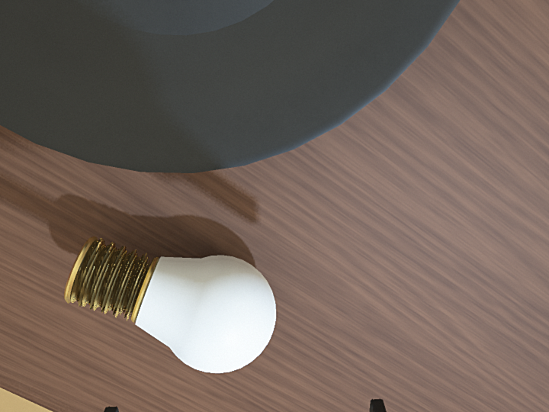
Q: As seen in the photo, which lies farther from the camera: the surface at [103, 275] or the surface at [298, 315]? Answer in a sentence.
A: The surface at [298, 315] is more distant.
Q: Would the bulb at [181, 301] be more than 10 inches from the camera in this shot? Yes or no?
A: no
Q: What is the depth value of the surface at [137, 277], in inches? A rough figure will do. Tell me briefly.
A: Roughly 6 inches.
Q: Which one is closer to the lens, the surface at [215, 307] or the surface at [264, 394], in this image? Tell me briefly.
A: Closer: the surface at [215, 307]
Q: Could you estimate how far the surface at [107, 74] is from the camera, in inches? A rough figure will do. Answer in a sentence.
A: It's about 6 inches away.
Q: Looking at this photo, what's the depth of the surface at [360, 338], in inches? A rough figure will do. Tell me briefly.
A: About 8 inches.
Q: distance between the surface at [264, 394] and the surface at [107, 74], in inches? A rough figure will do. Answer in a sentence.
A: I'd say 6 inches.
